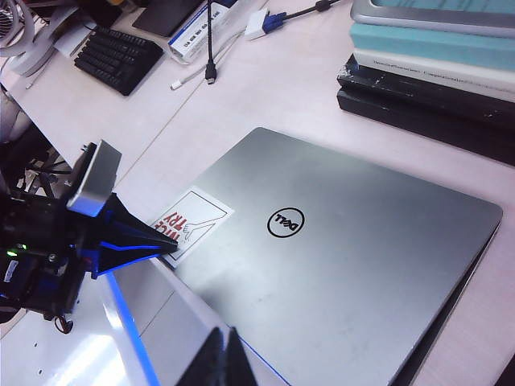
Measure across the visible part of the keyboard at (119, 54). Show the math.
Physical span ≈ 13.3 cm
Opposite edges: (103, 82), (131, 35)
Apparent span = √((131 - 103)² + (82 - 35)²) = 55 px
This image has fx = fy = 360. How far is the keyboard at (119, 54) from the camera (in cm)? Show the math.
Depth = focal length × physical span / apparent span = 360 × 13.3 / 55 = 87.1 cm
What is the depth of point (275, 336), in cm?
35.7
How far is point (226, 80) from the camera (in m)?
0.65
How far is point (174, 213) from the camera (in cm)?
51.7
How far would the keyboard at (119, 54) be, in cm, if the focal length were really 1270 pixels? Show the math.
Depth = focal length × physical span / apparent span = 1270 × 13.3 / 55 = 307.1 cm
